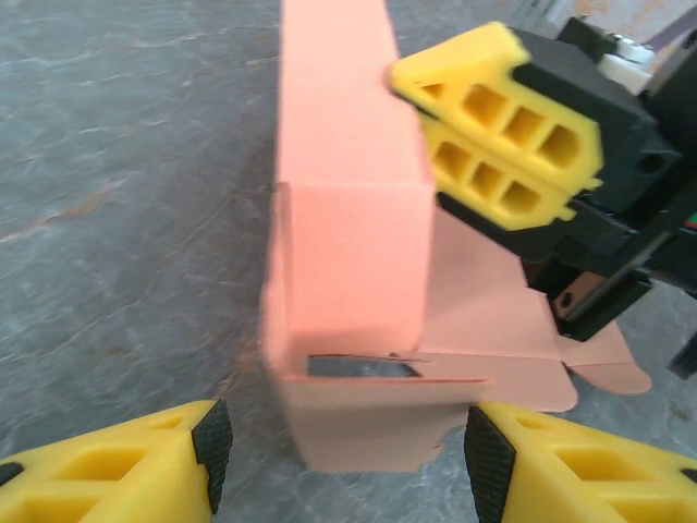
the spot at column 92, row 459 further from lens than the spot at column 104, row 221 No
Checking: how far is the spot at column 303, row 64 from the spot at column 92, row 459, in cm? Answer in a sentence. distance from the spot at column 303, row 64 to the spot at column 92, row 459 is roughly 11.3cm
Need to know the nearer one: the spot at column 44, row 255 or the spot at column 303, row 64. Answer in a sentence. From the camera's viewpoint, the closer of the spot at column 44, row 255 and the spot at column 303, row 64 is the spot at column 303, row 64.
From this vantage point, how far off is the spot at column 689, row 165, in cm? Answer in a sentence. By my estimate, the spot at column 689, row 165 is 11.2cm from the camera.
From the viewpoint of this shot, is the spot at column 378, row 178 under 5cm away? No
distance camera the spot at column 383, row 150
Report lengths in cm. Answer in a sentence. Along the camera's viewing axis, the spot at column 383, row 150 is 10.9cm out.
Judging from the image, how far is the spot at column 104, row 221 from the spot at column 689, row 165, in cm? Answer in a sentence. The 3D distance between the spot at column 104, row 221 and the spot at column 689, row 165 comes to 21.1cm.
how far the spot at column 44, row 255 from the spot at column 378, row 178
Report lengths in cm. Answer in a sentence. Measured point to point, the spot at column 44, row 255 and the spot at column 378, row 178 are 14.6cm apart.
